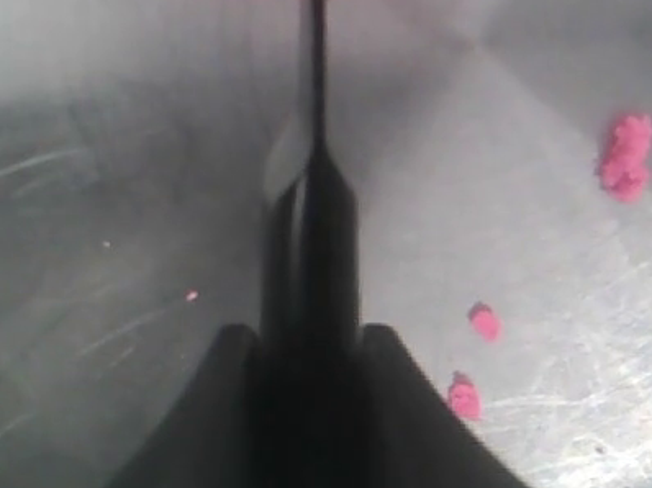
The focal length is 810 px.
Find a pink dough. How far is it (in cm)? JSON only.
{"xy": [623, 171], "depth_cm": 13.8}
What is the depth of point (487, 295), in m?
0.145
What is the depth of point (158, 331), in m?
0.139
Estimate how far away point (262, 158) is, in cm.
12.9
